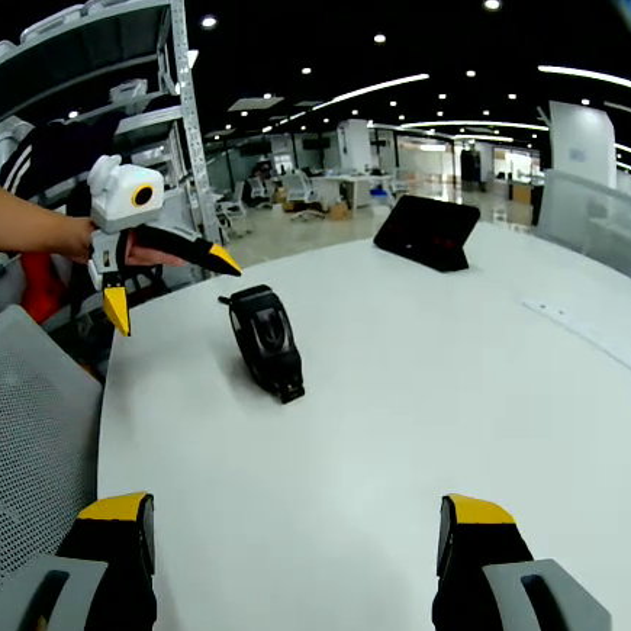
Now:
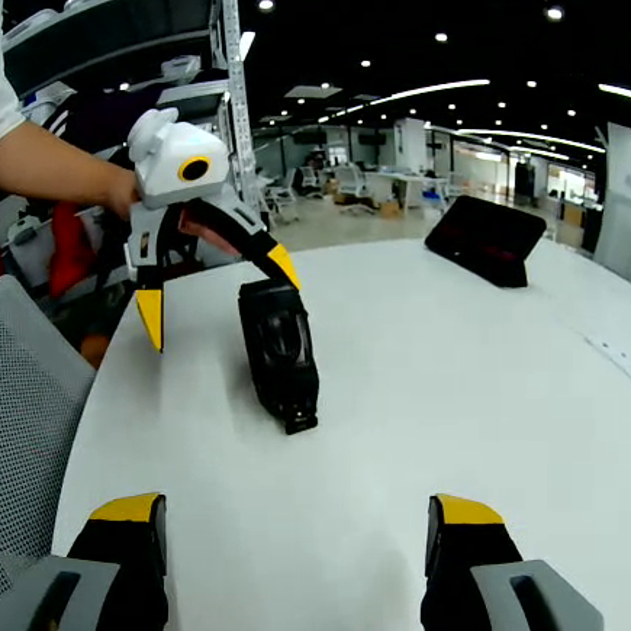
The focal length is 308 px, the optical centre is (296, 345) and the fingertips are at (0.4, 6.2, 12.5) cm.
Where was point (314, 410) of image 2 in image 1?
[301, 382]
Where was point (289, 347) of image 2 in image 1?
[277, 335]
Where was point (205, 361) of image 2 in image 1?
[202, 361]
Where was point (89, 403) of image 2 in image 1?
[104, 412]
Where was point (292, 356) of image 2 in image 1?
[279, 343]
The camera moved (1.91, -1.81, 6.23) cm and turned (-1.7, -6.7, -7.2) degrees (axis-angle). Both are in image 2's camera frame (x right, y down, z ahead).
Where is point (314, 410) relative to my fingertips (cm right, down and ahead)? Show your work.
Match in image 1: (301, 382)
Lens distortion: small
Without the rotation = (301, 382) rotated by (1.7, 6.7, 7.2) degrees = (333, 376)
Shift in y = 376 - 410 = -34 px
Pixels from centre = 376 - 345 = 31 px
Depth = (focal length * move down - pixels from centre * move ahead) / shift = (308 * (-1.81) - 31 * 6.23) / (-34) = (-557.48 - 193.13) / (-34) = -750.61 / (-34) = 22.1 cm
Right of the camera = (x - centre x) * depth / focal length = (314 - 296) * 22.1 / 308 = 1.3 cm
Down from the camera = (y - centre y) * depth / focal length = (410 - 345) * 22.1 / 308 = 4.7 cm
Offset = (right, down, depth) - fingertips = (1.3, 4.7, 22.1) - (0.4, 6.2, 12.5) = (0.9, -1.5, 9.6) cm
Between the fingers? no
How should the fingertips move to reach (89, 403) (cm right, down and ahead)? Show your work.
Match in image 1: (104, 412)
Lens distortion: too large to triangulate
Depth ~ 25.0 cm
Right of the camera ~ -20.4 cm
Down from the camera ~ 5.8 cm
Offset = (right, down, depth) - fingertips = (-20.4, 5.8, 25.0) - (0.4, 6.2, 12.5) = (-20.8, -0.4, 12.5) cm
Between the fingers? no
